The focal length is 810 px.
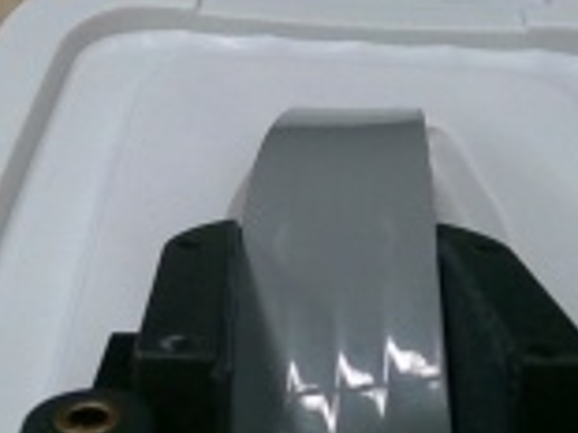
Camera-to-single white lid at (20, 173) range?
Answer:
15.7 centimeters
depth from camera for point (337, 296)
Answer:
8.8 centimeters
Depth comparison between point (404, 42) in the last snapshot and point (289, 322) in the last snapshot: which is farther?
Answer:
Point (404, 42) in the last snapshot
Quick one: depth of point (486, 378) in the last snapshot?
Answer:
7.8 centimeters
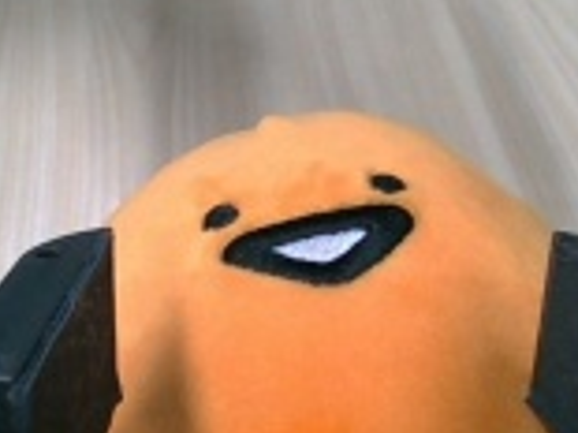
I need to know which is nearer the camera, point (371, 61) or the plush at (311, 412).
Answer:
The plush at (311, 412)
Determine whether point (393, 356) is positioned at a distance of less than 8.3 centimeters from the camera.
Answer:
No
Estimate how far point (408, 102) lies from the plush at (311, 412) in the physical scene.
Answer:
19.9 centimeters
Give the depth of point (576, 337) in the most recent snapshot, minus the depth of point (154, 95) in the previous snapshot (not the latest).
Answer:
-8.8 centimeters
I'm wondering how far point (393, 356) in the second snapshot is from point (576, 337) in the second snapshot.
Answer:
2.5 centimeters
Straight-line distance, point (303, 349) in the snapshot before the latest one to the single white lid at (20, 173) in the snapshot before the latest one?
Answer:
9.3 centimeters
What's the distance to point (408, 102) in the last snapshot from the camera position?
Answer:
28.4 centimeters
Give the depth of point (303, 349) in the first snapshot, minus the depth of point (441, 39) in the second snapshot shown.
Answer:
-22.0 centimeters
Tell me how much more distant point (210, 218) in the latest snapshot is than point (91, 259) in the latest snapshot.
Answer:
2.1 centimeters
